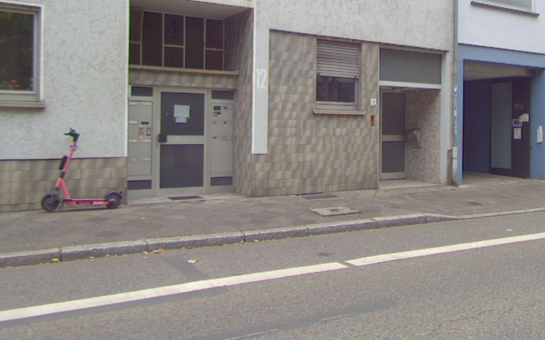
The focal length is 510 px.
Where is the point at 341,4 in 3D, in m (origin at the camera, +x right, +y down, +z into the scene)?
(1.46, -3.32, 10.33)

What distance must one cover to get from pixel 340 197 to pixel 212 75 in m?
3.35

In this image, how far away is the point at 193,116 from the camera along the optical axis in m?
9.91

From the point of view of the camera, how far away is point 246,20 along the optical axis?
949cm

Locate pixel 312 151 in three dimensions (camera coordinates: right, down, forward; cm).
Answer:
(83, -36, 1037)

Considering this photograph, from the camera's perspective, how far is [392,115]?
13236mm

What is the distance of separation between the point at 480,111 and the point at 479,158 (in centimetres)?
141

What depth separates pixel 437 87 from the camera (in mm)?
12054

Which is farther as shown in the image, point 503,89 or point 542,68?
point 503,89

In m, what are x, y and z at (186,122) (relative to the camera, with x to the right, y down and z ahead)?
(-1.65, -0.89, 9.82)

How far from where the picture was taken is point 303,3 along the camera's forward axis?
9.92 meters

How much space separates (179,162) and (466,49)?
743 centimetres

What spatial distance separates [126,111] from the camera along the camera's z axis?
30.5 feet

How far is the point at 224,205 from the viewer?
851 centimetres

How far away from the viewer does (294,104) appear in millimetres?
10062

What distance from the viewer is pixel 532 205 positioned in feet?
33.3

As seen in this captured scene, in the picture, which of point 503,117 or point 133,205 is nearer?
point 133,205

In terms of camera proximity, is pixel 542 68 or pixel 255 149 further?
pixel 542 68

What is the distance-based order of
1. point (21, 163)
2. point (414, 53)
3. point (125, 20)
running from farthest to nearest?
1. point (414, 53)
2. point (125, 20)
3. point (21, 163)

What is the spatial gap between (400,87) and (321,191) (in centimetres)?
447

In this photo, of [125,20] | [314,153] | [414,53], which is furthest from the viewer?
[414,53]

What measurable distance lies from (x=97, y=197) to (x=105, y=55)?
2.22 meters

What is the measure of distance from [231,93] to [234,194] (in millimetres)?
2011
